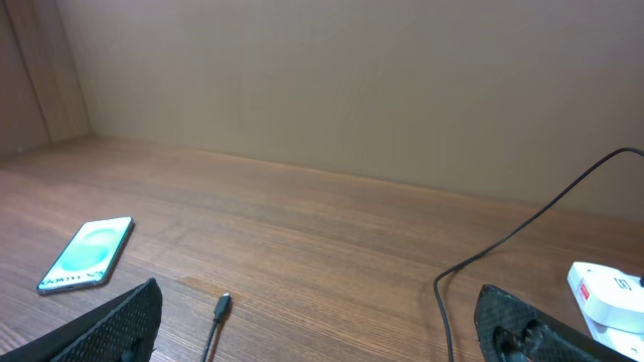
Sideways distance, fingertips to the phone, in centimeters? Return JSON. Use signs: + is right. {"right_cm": -28.1}
